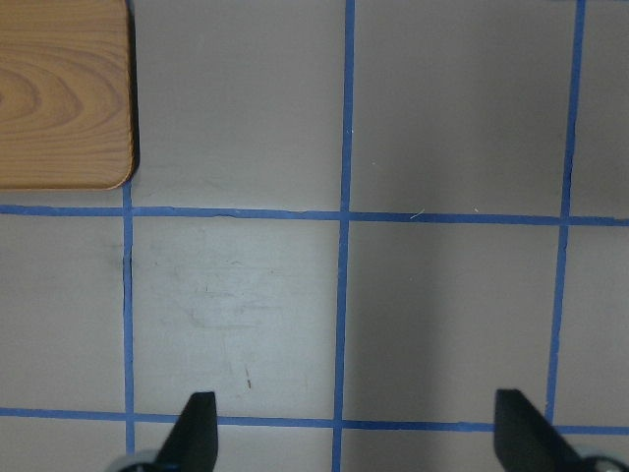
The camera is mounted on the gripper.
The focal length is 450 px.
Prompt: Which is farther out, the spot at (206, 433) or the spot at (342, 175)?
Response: The spot at (342, 175).

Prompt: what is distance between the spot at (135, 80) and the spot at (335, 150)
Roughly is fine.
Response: 231 millimetres.

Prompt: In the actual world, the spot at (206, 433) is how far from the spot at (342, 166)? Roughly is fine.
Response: 391 millimetres.

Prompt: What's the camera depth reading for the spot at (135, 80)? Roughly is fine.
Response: 493 millimetres.

